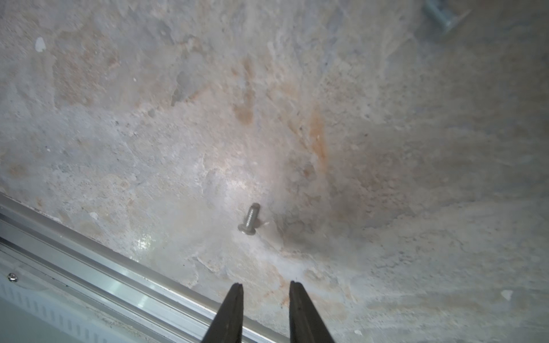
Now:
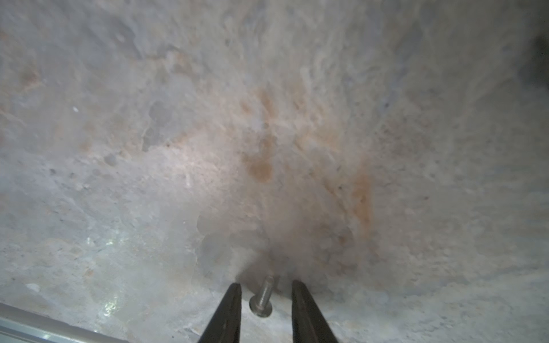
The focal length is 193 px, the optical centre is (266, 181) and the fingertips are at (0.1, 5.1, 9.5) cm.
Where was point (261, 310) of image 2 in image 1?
[248, 230]
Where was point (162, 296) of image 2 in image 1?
[178, 225]
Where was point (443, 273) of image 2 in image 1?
[392, 205]
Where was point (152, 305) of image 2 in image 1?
[170, 234]
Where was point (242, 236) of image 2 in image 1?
[233, 171]
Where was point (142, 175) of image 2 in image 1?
[170, 123]
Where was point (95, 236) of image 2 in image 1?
[137, 172]
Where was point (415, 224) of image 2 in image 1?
[361, 159]
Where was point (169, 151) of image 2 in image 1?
[187, 105]
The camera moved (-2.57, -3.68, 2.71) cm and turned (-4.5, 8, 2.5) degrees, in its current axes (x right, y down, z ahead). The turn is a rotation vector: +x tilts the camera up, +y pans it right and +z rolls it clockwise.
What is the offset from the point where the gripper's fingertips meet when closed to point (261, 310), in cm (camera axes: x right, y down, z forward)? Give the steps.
In image 1: (248, 230)
Lens distortion: small
With the camera's turn undone = (248, 230) rotated by (4.5, -8, -2.5) degrees = (223, 216)
Parallax in y = 216 - 310 = -94 px
Pixels from centre = 216 - 181 = 35 px
Depth = (focal length * move down - pixels from centre * move ahead) / parallax = (193 * (-3.68) - 35 * 2.71) / (-94) = (-710.24 - 94.85) / (-94) = -805.09 / (-94) = 8.6 cm
Right of the camera ~ -0.2 cm
Down from the camera ~ 5.4 cm
Offset = (right, down, depth) - fingertips = (-0.2, 5.4, 8.6) - (0.1, 5.1, 9.5) = (-0.3, 0.3, -0.9) cm
If I closed now, would that point be between the fingertips? yes
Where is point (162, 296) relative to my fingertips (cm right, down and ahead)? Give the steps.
In image 1: (178, 225)
Lens distortion: small
With the camera's turn undone = (178, 225) rotated by (4.5, -8, -2.5) degrees = (147, 217)
Parallax in y = 217 - 296 = -79 px
Pixels from centre = 217 - 181 = 36 px
Depth = (focal length * move down - pixels from centre * move ahead) / parallax = (193 * (-3.68) - 36 * 2.71) / (-79) = (-710.24 - 97.56) / (-79) = -807.8 / (-79) = 10.2 cm
Right of the camera ~ -5.5 cm
Down from the camera ~ 5.7 cm
Offset = (right, down, depth) - fingertips = (-5.5, 5.7, 10.2) - (0.1, 5.1, 9.5) = (-5.6, 0.6, 0.7) cm
If I closed now, would that point be between the fingertips? no
